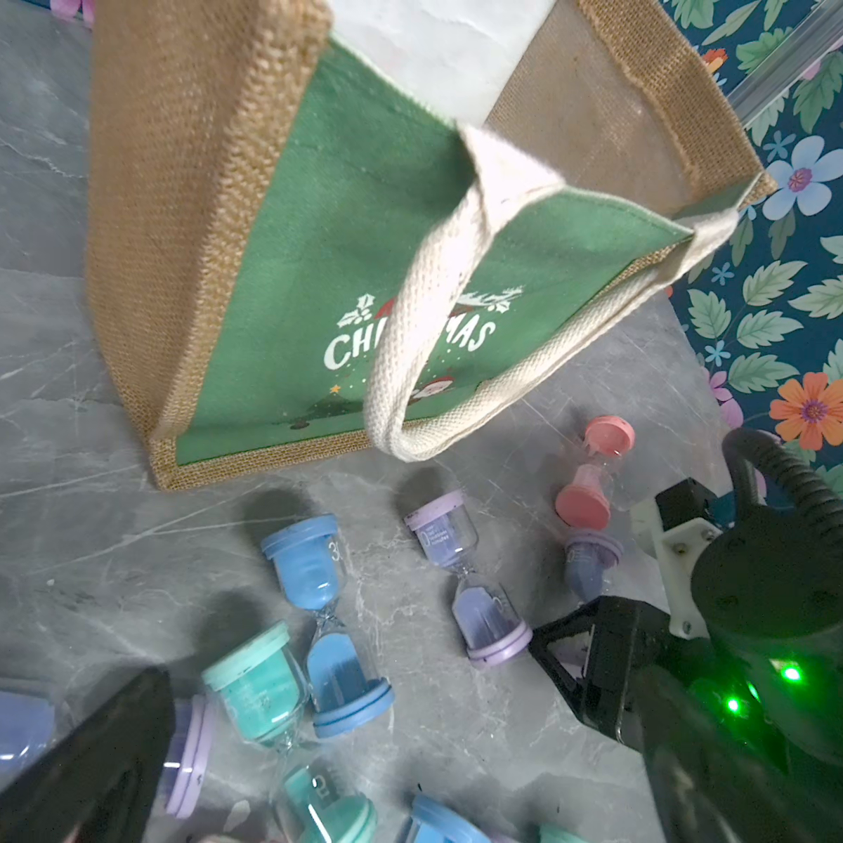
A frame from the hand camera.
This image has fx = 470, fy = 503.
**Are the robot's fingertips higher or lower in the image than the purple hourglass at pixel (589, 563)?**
lower

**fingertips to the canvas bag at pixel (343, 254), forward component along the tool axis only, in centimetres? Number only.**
10.1

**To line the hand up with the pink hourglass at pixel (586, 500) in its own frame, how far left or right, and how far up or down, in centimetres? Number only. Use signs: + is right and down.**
[14.1, 13.5]

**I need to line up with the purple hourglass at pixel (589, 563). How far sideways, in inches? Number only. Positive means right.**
5.7

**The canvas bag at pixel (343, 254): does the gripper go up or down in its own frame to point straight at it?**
up

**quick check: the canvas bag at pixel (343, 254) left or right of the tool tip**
left

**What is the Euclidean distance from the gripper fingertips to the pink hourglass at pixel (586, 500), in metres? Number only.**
0.317

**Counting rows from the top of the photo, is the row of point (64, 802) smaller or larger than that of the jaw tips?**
larger

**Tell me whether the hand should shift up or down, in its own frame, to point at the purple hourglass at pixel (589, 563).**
down

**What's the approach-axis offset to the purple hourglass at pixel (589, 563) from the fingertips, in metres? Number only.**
0.228

